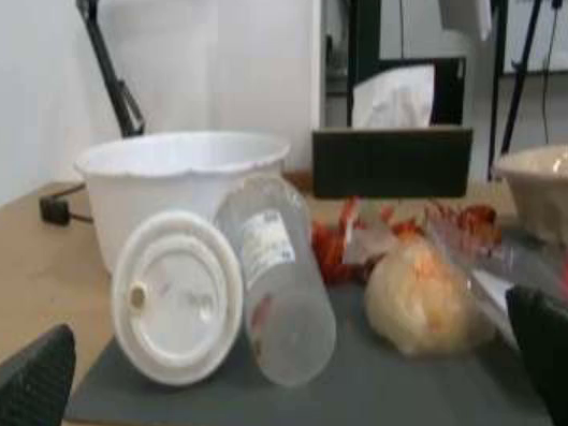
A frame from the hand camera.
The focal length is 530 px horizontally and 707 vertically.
viewer distance to point (49, 207) (centimetres) ... 67.9
viewer distance to point (190, 303) (centimetres) ... 32.1
viewer distance to point (533, 346) (centimetres) ... 11.0
